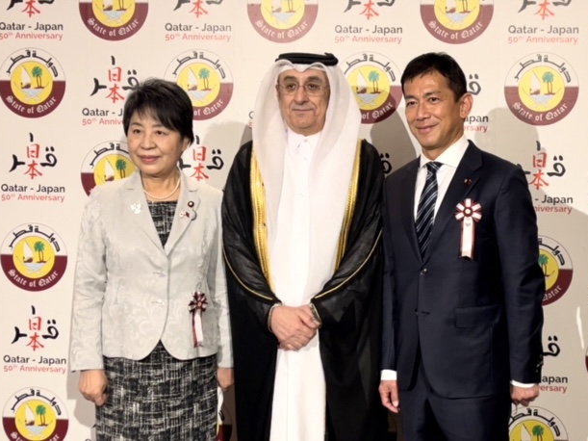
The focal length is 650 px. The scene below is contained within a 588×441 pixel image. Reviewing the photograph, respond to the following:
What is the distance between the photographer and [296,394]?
2.44 meters

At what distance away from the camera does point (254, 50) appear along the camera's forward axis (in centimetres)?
313

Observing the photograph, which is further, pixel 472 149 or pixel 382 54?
pixel 382 54

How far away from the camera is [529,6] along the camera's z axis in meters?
3.02

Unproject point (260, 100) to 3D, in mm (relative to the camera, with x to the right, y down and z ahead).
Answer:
(-133, -473, 2550)

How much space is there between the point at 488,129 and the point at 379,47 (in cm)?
65

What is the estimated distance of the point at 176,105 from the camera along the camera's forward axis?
224 cm

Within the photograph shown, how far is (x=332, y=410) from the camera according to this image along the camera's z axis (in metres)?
2.40

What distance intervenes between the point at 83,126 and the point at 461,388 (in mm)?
2186

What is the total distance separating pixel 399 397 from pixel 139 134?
1.29m

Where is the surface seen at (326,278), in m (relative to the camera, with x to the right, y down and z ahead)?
(0.12, 0.22, 2.44)

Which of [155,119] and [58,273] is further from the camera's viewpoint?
[58,273]

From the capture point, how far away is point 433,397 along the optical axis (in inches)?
84.2

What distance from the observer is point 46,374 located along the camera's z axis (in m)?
3.26

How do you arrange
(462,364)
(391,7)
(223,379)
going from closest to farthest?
(462,364)
(223,379)
(391,7)

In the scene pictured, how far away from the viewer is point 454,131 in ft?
7.39

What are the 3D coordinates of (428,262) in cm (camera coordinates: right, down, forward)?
(45, 14, 215)

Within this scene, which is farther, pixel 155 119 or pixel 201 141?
pixel 201 141

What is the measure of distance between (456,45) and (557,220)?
37.7 inches

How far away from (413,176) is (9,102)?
6.89 ft

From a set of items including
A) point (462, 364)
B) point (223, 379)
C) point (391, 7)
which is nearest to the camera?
point (462, 364)

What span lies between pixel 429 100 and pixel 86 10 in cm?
187

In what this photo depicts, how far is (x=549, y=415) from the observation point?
3.08 metres
